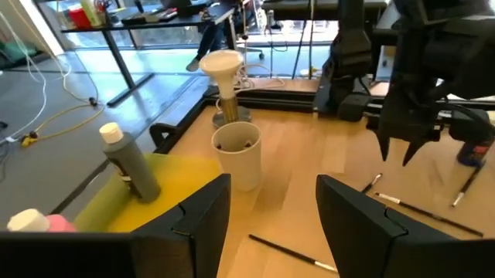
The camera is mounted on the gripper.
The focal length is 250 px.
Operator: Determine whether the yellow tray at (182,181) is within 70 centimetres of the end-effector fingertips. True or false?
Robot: true
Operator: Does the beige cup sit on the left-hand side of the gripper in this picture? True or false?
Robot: true
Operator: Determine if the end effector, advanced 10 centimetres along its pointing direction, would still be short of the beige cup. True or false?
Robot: true
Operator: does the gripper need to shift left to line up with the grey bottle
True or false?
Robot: true
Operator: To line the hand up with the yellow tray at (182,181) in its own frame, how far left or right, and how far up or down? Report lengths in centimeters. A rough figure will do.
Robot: Move the gripper 14 centimetres to the left and 19 centimetres down.
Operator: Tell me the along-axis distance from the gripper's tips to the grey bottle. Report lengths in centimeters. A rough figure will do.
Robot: 27 centimetres from the fingertips.
